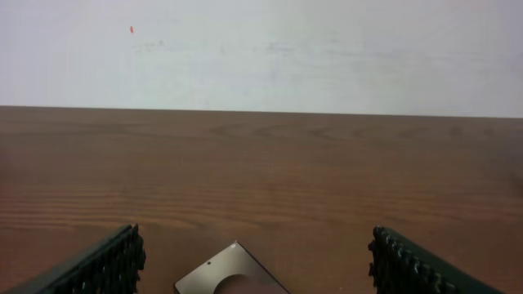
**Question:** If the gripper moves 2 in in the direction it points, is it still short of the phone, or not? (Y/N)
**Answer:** Y

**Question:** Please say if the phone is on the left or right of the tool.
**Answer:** left

